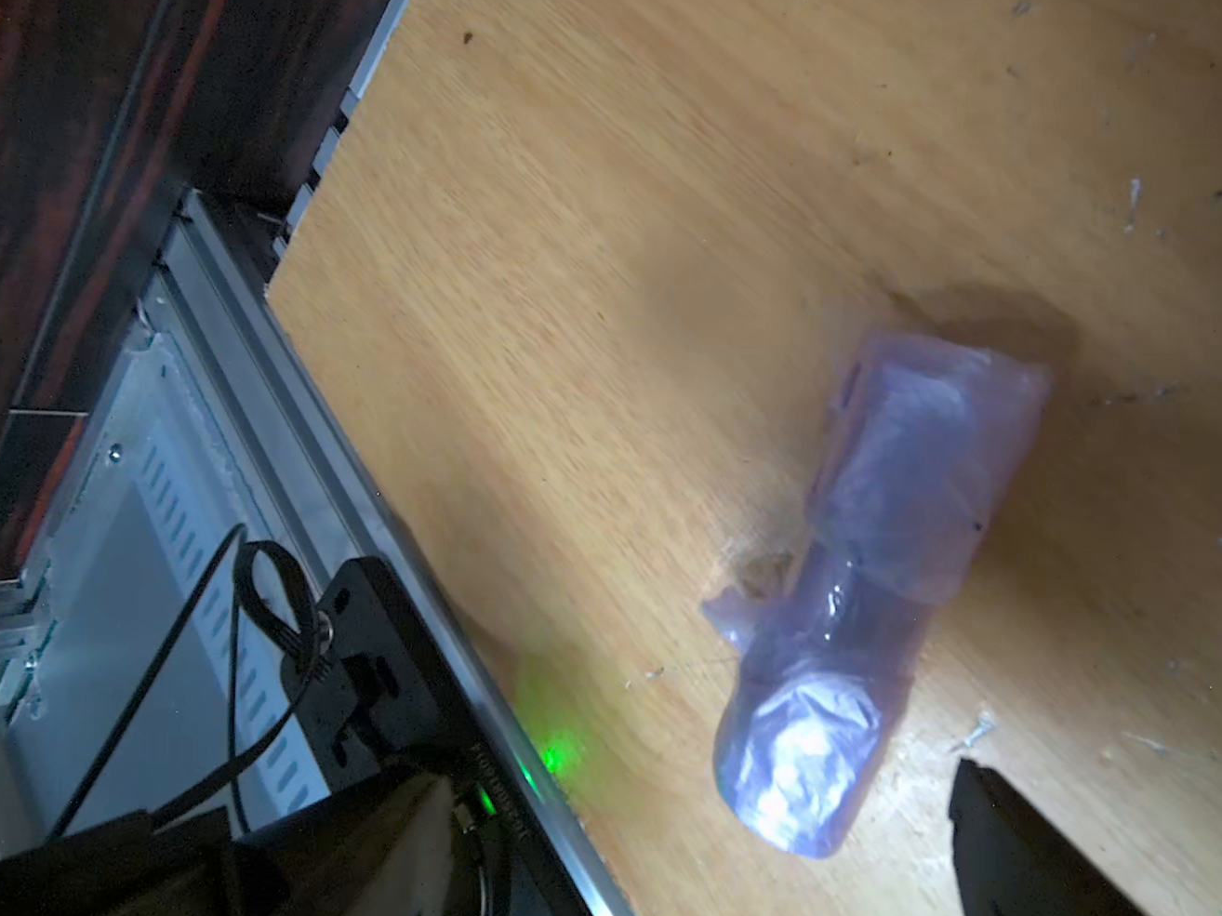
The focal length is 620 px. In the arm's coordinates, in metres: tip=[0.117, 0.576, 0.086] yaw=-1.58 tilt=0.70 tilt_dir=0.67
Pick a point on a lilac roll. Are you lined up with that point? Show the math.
Lilac roll: at (872, 576)
Spot straight below the gripper: (786, 717)
Gap right in the image ≈ 0.019 m
Gap up in the image ≈ 0.029 m
Image right, in the arm's axes = (cos(yaw), sin(yaw)) = (cos(-1.58), sin(-1.58)) = (-0.009, -1.000)
Image up, in the arm's axes = (-sin(yaw), cos(yaw)) = (1.000, -0.009)
Move = gap right × image right + gap up × image up = 0.019 × (-0.009, -1.000) + 0.029 × (1.000, -0.009) = (0.029, -0.019) m
New position = tip + move = (0.117, 0.576) + (0.029, -0.019) = (0.146, 0.557) m
Distance to move = √(0.029² + (-0.019)²) = 0.035 m
Lined up (within 0.02 m)? 0.035 ≥ 0.02, so no
